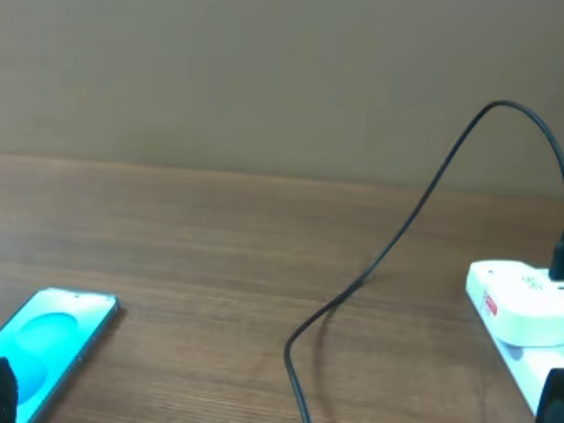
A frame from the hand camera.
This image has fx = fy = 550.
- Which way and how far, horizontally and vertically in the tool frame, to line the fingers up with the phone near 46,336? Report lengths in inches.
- To center the phone near 46,336 on the tool axis, the gripper moves 6.3 in to the left and 6.7 in down.
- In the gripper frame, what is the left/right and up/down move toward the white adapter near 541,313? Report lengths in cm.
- It's 16.1 cm to the right and 13.4 cm down.
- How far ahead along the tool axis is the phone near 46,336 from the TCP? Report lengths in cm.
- Approximately 22.3 cm.
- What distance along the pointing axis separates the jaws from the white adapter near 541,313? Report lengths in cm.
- Still 20.1 cm.
